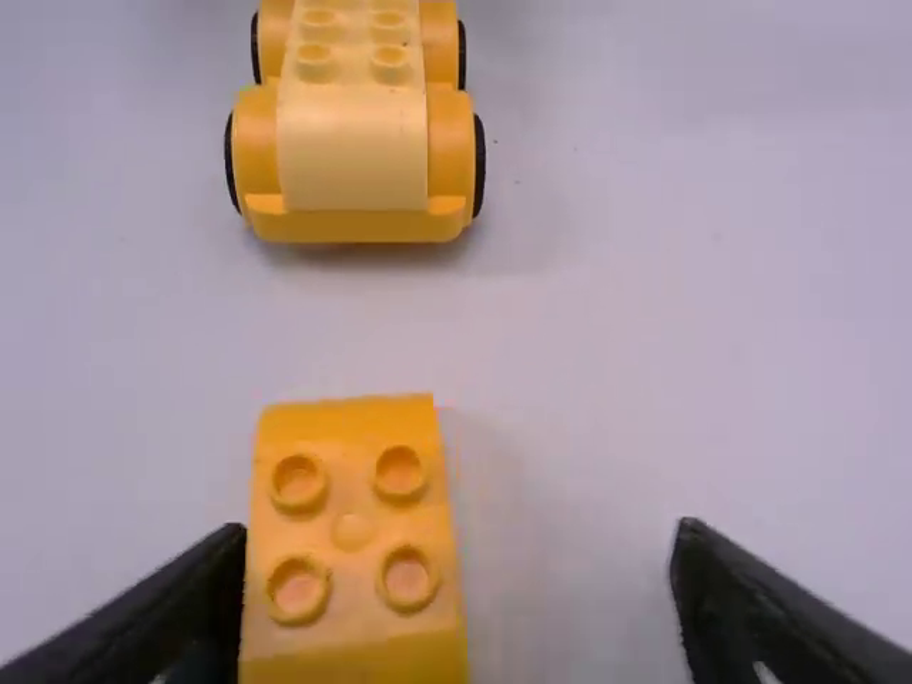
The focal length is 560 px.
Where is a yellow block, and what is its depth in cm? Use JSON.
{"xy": [352, 597], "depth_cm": 7.9}
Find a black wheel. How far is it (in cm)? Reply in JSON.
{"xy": [479, 127], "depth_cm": 14.0}
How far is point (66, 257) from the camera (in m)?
0.140
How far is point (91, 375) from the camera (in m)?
0.122
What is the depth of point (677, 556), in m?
0.093
